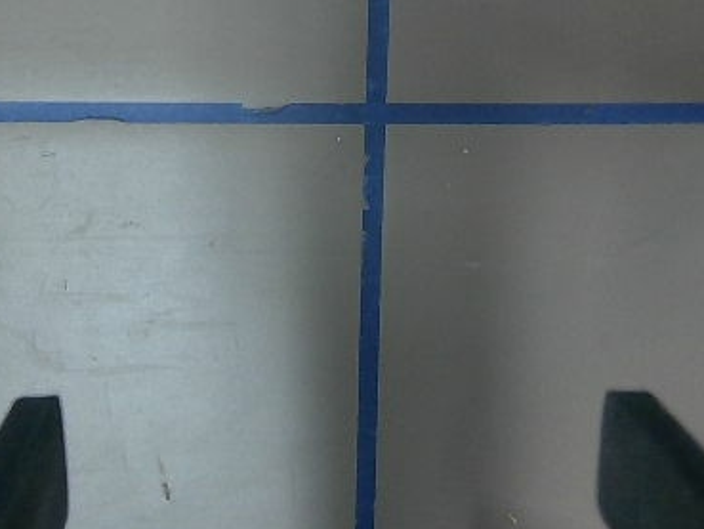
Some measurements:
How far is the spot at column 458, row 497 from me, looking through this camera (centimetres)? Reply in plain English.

Maybe 47.1 cm.

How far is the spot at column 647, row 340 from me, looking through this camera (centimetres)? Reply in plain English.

Maybe 45.8 cm.

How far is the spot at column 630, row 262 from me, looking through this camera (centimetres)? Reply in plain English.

Maybe 44.8 cm.

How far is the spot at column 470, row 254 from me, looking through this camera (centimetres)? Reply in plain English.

Maybe 44.0 cm.

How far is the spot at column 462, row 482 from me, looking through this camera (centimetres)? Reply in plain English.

Maybe 46.9 cm.

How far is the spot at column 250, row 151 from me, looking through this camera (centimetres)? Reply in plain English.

Maybe 41.9 cm.

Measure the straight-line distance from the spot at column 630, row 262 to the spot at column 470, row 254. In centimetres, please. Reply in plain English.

Straight line: 7.8 cm.

